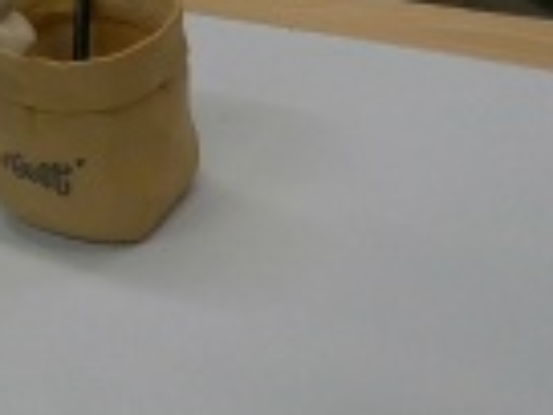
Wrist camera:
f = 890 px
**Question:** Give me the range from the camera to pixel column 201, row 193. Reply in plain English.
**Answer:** The camera is 35.9 cm from pixel column 201, row 193.

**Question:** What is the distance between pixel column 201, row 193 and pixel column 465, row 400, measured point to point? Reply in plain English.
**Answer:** Around 14.0 cm, point to point.

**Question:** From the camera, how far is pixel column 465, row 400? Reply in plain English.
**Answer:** The depth is 26.6 cm.

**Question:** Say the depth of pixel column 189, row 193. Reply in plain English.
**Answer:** About 35.9 cm.

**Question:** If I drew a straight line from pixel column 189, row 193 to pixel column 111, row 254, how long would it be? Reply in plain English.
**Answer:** It comes to 4.6 cm.

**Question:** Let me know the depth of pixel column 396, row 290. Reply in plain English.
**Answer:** Depth: 30.8 cm.

